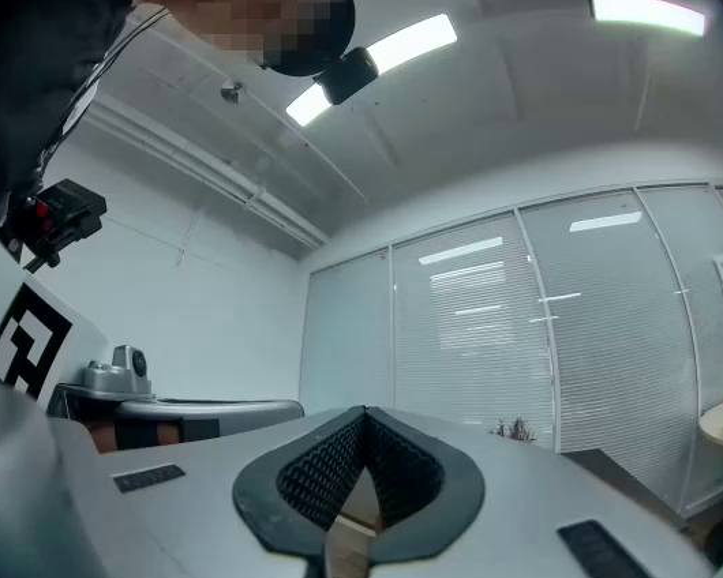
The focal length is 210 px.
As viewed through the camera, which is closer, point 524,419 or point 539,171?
point 524,419

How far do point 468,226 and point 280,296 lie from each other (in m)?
1.880

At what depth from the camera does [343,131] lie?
1.940m

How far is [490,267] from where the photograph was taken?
1.250m

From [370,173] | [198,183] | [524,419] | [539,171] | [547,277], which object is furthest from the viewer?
[370,173]

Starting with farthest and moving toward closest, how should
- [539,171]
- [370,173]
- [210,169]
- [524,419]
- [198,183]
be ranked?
[370,173], [198,183], [210,169], [539,171], [524,419]

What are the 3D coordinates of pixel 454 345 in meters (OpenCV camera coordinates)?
(0.604, 0.361, 1.226)

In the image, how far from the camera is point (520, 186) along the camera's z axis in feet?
4.139

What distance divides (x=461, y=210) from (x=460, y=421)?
1.520 metres

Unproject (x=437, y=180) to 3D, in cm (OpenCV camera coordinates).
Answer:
(69.2, -101.4, 174.2)

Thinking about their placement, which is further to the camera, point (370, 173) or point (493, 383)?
point (370, 173)

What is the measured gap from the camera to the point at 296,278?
2349 mm

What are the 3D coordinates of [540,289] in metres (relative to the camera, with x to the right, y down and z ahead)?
(1.076, -0.013, 1.004)

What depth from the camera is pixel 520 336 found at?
39.85 inches

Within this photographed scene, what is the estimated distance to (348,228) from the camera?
2.201m

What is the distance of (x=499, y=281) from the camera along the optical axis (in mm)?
1185

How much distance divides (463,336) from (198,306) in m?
2.031

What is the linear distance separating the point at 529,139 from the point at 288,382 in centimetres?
319.2

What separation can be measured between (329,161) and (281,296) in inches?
55.48

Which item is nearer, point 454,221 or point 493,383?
point 493,383

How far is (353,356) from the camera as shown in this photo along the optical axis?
1.635m

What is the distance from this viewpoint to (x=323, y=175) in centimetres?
238.4

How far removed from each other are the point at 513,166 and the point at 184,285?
2861 millimetres
